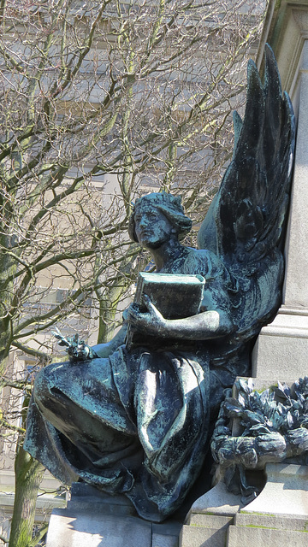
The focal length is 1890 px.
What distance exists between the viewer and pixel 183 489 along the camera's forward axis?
349 inches

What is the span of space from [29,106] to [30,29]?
673 centimetres

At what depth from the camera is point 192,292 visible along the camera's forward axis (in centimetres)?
914

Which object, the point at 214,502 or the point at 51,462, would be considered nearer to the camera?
the point at 214,502

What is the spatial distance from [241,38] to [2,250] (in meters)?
6.38

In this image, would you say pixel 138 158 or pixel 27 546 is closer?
pixel 27 546

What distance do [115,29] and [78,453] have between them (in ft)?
54.1

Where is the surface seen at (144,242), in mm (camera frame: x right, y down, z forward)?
(-52, -166, 10066)

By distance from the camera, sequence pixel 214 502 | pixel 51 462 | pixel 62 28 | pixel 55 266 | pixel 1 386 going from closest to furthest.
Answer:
pixel 214 502 < pixel 51 462 < pixel 1 386 < pixel 62 28 < pixel 55 266

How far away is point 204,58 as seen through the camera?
2644cm

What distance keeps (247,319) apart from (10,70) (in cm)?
1301

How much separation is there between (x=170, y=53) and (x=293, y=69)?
14.6 m

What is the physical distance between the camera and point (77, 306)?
2003 centimetres

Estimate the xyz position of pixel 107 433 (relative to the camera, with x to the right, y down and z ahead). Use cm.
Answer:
(-23, 79, 933)

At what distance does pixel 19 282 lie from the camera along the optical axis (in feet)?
81.3

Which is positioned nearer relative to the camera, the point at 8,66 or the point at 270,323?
the point at 270,323

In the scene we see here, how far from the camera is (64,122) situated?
2224 cm

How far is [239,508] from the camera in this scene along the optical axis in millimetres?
8136

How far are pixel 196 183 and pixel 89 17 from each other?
321 centimetres

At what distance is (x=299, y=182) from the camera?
9.78m

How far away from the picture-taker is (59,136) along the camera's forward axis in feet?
69.1

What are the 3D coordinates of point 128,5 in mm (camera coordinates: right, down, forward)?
(-359, -3812, 26892)

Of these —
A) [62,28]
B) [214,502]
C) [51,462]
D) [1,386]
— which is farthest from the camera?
[62,28]
